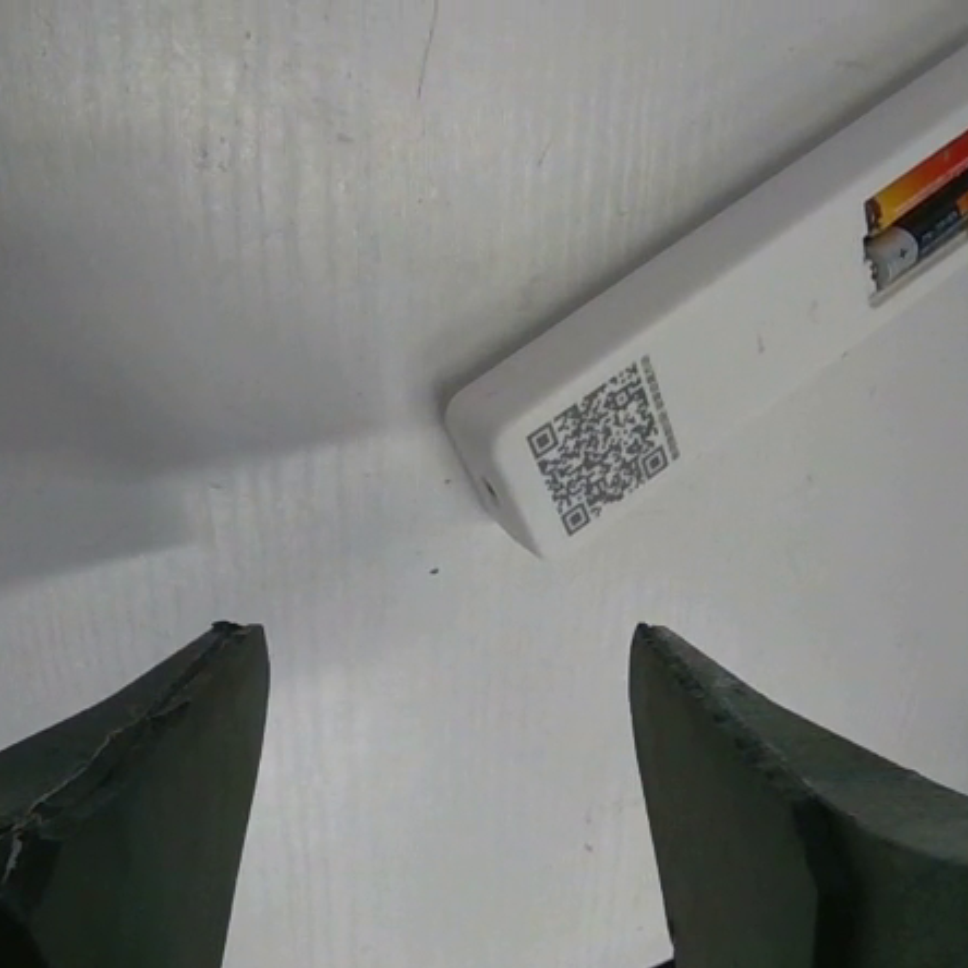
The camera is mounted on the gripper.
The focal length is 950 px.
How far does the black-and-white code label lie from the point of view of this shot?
Estimated at 0.179 m.

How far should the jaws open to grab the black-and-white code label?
I'd put it at 0.027 m.

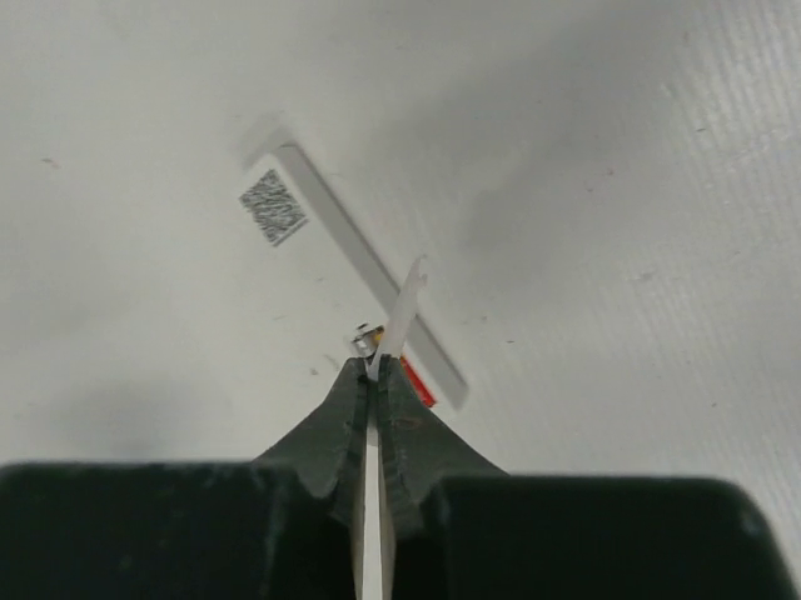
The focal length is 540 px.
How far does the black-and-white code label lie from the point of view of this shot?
Estimated at 0.251 m.

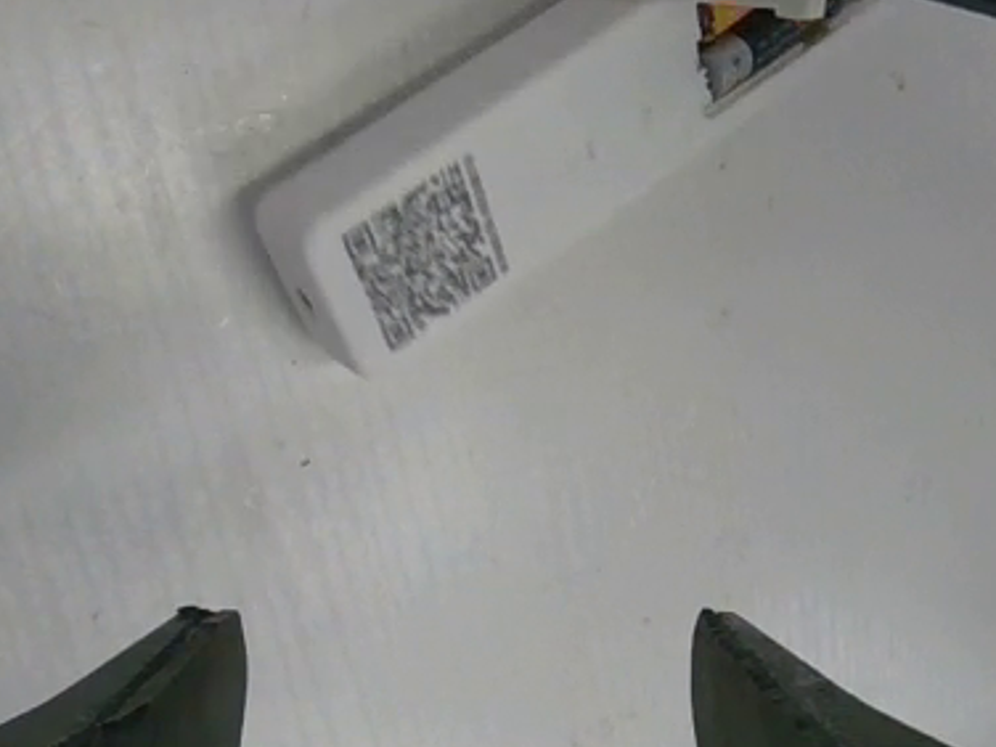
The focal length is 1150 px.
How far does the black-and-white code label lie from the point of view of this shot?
Estimated at 0.211 m.

